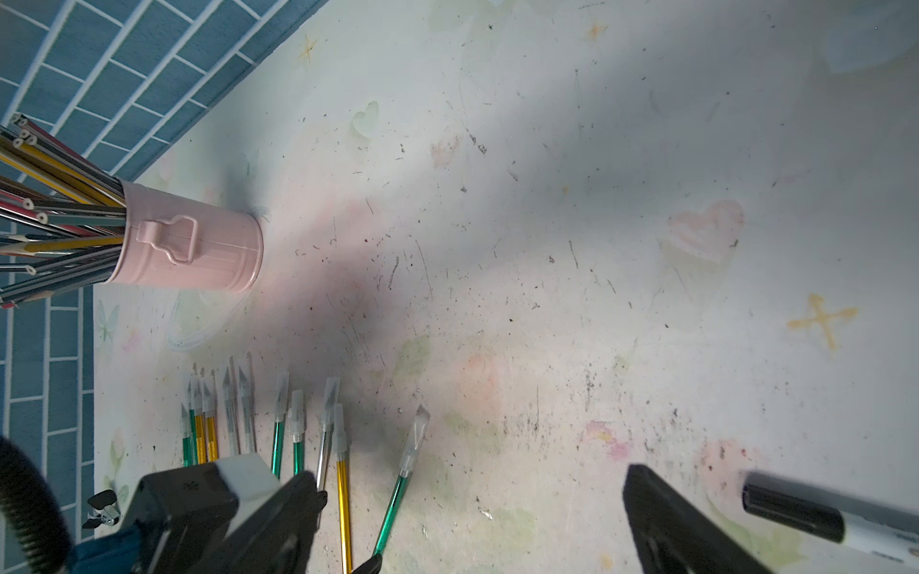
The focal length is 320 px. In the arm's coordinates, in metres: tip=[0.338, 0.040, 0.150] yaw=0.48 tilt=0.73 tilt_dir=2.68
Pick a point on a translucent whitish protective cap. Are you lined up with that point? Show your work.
Translucent whitish protective cap: at (422, 417)
Going straight down, the gripper lands at: (563, 399)
Offset right in the image ≈ -0.114 m
Offset up in the image ≈ -0.024 m
Image right, in the arm's axes = (cos(yaw), sin(yaw)) = (cos(0.48), sin(0.48)) = (0.887, 0.462)
Image up, in the arm's axes = (-sin(yaw), cos(yaw)) = (-0.462, 0.887)
Move = offset right · image right + offset up · image up = -0.114 · (0.887, 0.462) + (-0.024) · (-0.462, 0.887) = (-0.090, -0.074) m
Goal = tip + move = (0.338, 0.040) + (-0.090, -0.074) = (0.248, -0.034) m
Distance to move = √((-0.090)² + (-0.074)²) = 0.117 m
Lined up (within 0.02 m)? 0.117 ≥ 0.02, so no
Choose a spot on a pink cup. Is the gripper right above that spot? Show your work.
Pink cup: at (193, 244)
Going straight down, the gripper lands at: (563, 399)
Offset right in the image ≈ -0.333 m
Offset up in the image ≈ 0.122 m
Image right, in the arm's axes = (cos(yaw), sin(yaw)) = (cos(0.48), sin(0.48)) = (0.887, 0.462)
Image up, in the arm's axes = (-sin(yaw), cos(yaw)) = (-0.462, 0.887)
Move = offset right · image right + offset up · image up = -0.333 · (0.887, 0.462) + 0.122 · (-0.462, 0.887) = (-0.352, -0.046) m
Goal = tip + move = (0.338, 0.040) + (-0.352, -0.046) = (-0.014, -0.006) m
Distance to move = √((-0.352)² + (-0.046)²) = 0.355 m
Lined up (within 0.02 m)? 0.355 ≥ 0.02, so no
